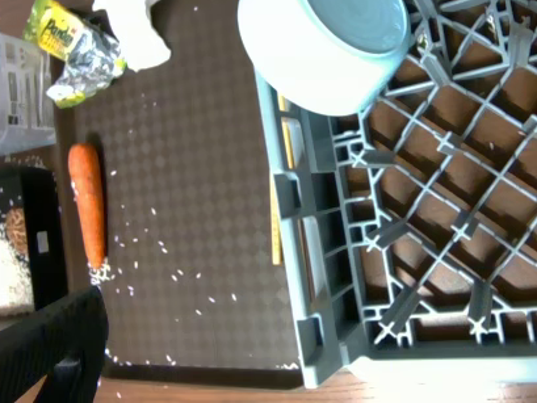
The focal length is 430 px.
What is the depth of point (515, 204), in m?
0.311
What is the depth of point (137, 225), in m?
0.448
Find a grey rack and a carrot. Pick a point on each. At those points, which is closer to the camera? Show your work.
Grey rack: at (356, 328), depth ≈ 33.2 cm
Carrot: at (84, 168), depth ≈ 44.7 cm
Depths: 33.2 < 44.7
Closer to the camera: grey rack
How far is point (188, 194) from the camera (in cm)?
42.4
